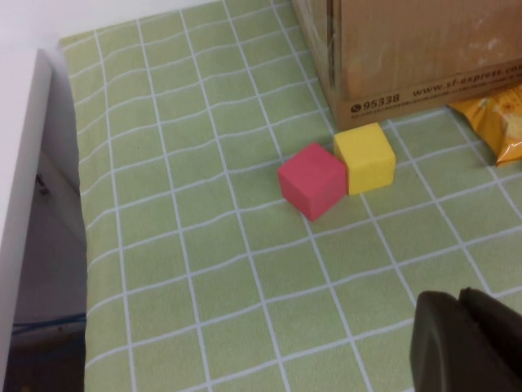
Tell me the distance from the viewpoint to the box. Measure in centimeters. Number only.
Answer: 37.4
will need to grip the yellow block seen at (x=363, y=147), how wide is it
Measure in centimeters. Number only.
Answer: 3.6
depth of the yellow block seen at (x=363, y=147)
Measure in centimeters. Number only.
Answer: 38.1
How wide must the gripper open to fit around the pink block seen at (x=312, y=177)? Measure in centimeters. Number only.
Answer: 5.2
